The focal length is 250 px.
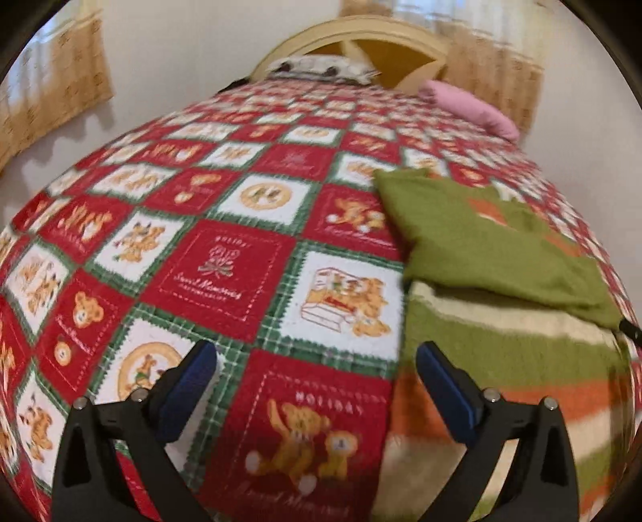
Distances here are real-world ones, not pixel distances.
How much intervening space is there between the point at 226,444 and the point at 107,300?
113mm

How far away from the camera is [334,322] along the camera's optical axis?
0.122m

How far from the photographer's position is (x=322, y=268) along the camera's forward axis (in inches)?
5.70

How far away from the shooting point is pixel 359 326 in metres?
0.122

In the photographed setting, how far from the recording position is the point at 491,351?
0.355 ft

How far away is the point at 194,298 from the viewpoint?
12.3 centimetres

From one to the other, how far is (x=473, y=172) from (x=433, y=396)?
0.349m

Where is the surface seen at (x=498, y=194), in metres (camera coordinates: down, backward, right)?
(-0.103, -0.235, 0.233)

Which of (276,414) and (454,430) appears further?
(276,414)

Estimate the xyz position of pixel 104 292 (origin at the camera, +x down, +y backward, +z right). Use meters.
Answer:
(0.011, -0.115, -0.135)

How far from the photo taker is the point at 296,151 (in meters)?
0.251

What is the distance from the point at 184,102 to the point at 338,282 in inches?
64.30

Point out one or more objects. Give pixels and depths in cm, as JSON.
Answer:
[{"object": "sweater", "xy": [502, 353], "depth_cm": 10.7}, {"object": "patterned pillow", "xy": [321, 66], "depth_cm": 77.4}]

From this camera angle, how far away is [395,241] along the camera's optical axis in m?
0.167

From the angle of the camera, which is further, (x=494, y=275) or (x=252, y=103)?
(x=252, y=103)

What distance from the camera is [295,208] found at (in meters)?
0.181

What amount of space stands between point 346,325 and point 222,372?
0.064m

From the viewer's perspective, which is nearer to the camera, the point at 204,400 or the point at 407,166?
the point at 204,400
